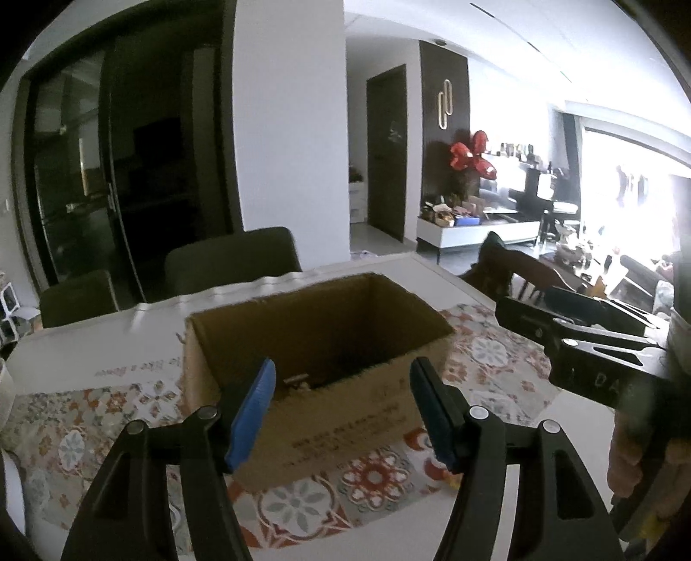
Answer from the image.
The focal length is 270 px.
### how far is pixel (507,189) from pixel (160,371) in real life
(Unit: metres) Just the number.
3.70

### Say the depth of pixel (445,232). (Unit: metres) Just the number.
2.24

### Distance of pixel (424,156) relative to pixel (331,300) in metres? Just the number.
2.49

### Is pixel (507,189) more distant from the camera than 2 metres?
yes

### Which is farther out, pixel (160,371) or pixel (432,165)?
pixel (432,165)

### What's the camera's distance to pixel (331,300) in metres? Just the number.
0.32

### Give the depth of pixel (352,229) relative to the camera. (Unit: metres) Just the number.
3.47

### From this vantage point, how far off is pixel (424,156) in metres? Just the number.
2.26

